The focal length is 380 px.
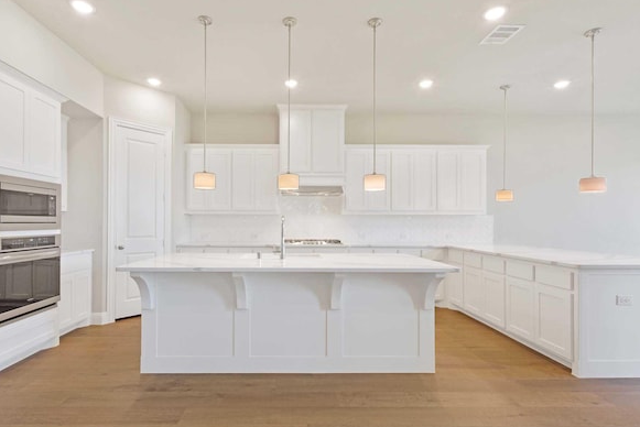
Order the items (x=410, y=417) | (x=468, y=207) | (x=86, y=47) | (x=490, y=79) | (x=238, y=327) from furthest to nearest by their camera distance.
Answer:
(x=468, y=207), (x=490, y=79), (x=86, y=47), (x=238, y=327), (x=410, y=417)

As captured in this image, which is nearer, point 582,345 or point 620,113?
point 582,345

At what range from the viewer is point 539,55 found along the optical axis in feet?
13.2

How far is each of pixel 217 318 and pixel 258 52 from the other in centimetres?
269

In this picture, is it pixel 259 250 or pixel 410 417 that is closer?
pixel 410 417

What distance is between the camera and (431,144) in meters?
6.02

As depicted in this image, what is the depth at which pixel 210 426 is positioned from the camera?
2246 millimetres

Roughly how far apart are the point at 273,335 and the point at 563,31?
3765mm

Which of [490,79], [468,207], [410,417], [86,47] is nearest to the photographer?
[410,417]

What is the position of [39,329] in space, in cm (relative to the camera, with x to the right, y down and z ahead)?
(-258, 107, 340)

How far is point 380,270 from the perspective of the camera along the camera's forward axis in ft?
8.76

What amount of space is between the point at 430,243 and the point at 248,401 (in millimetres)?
4075

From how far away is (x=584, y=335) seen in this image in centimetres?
300

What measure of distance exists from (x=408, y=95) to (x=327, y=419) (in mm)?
4297

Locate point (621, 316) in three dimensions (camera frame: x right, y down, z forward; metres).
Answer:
(2.40, 0.82, 3.00)

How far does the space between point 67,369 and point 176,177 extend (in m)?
2.89

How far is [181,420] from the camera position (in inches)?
90.6

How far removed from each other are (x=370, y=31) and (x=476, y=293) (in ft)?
10.7

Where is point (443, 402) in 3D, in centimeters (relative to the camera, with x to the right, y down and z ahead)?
(85, 130, 257)

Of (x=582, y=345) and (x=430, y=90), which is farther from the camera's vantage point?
(x=430, y=90)

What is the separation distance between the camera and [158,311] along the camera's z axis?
2966 mm

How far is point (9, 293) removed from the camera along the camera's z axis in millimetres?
3024

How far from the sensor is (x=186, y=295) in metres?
2.99
